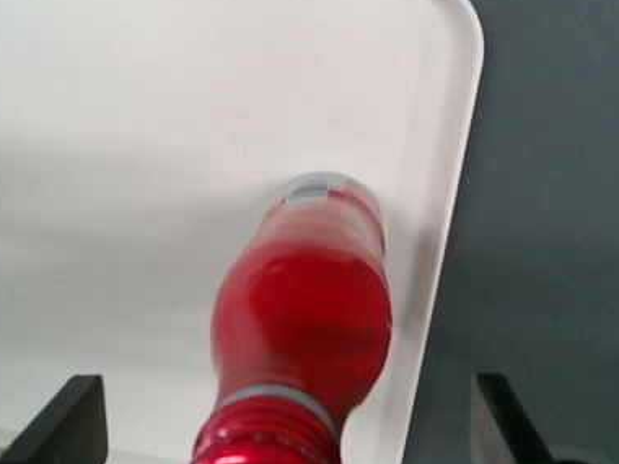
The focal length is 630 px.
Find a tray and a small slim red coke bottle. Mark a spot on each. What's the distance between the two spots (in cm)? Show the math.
Tray: at (56, 109), depth: about 28.6 cm
Small slim red coke bottle: at (302, 310), depth: about 15.7 cm
Gap in the image plane: about 13.2 cm
Depth gap = 28.6 - 15.7 = 12.9 cm
Distance = sqrt(gap in the image plane^2 + depth gap^2) = sqrt(13.2^2 + 12.9^2) = 18.5 cm
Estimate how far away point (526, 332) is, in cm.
29.7
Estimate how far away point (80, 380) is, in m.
0.136
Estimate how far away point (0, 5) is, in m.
0.279
